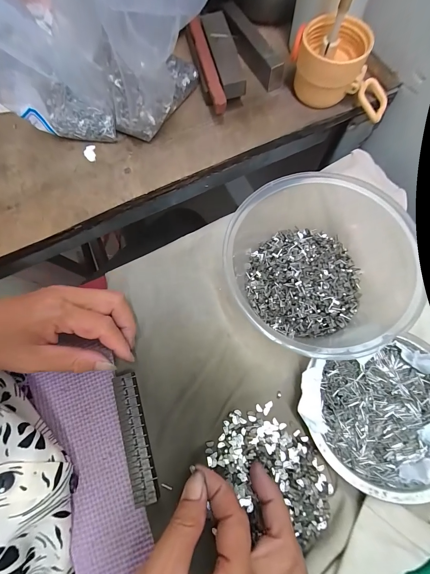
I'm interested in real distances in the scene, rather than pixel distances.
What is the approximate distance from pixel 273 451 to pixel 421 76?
38.1 cm

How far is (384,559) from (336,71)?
0.383 metres

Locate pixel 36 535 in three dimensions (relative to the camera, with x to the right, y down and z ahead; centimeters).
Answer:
(-13.4, 18.6, 19.0)

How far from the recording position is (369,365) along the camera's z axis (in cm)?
21.8

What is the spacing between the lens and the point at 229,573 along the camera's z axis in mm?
135

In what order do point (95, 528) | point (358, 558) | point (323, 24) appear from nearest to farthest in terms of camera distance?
point (358, 558), point (95, 528), point (323, 24)

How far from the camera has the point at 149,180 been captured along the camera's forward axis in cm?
26.0

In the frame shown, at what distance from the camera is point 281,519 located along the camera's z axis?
0.167m

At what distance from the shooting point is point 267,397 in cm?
21.9

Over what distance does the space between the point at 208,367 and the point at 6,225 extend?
24.3 centimetres

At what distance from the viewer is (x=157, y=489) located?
0.199 meters

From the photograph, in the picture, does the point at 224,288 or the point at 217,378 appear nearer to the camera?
the point at 217,378

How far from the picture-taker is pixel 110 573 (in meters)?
0.192

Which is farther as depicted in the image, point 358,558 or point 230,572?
point 358,558

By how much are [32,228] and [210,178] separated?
0.197 m

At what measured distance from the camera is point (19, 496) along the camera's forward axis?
176 millimetres

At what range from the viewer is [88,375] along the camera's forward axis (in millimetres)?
235

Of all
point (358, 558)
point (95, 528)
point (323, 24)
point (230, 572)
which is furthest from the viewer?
point (323, 24)

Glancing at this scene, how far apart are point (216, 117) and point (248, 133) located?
39mm

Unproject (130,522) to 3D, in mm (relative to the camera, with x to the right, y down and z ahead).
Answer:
(-67, 188, 202)

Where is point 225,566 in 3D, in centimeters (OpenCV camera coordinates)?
(0.6, 15.2, 13.8)

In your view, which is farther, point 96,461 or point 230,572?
point 96,461

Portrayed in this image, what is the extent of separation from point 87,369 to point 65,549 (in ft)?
0.448
